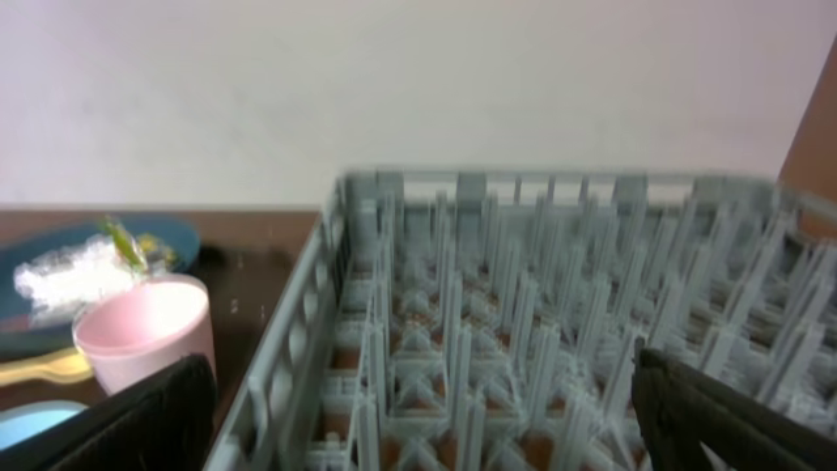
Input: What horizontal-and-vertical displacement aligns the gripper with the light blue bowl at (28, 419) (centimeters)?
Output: 18.5cm left and 9.3cm down, then it's aligned.
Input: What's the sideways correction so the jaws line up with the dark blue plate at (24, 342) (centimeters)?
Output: 29.3cm left.
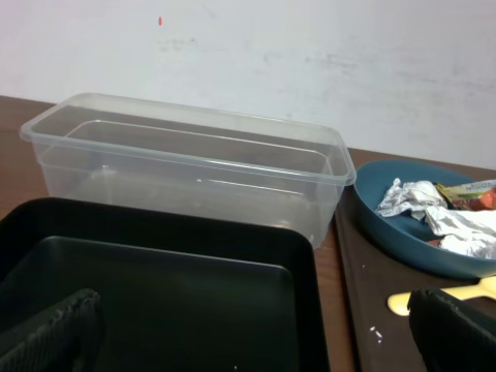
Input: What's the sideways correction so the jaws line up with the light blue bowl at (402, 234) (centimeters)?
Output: 14.6cm right.
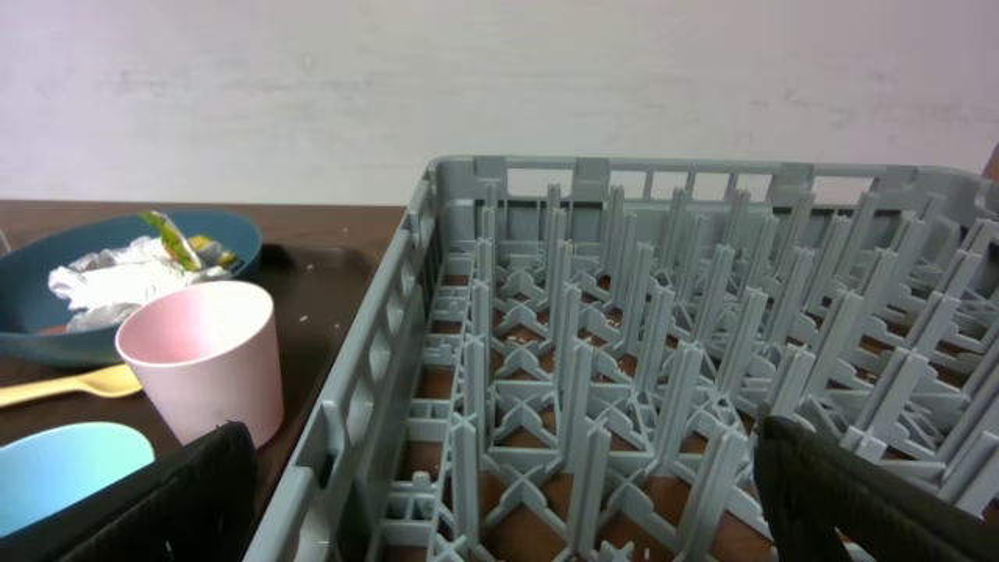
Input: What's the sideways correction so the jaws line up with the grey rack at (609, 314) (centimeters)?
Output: 9.2cm right.
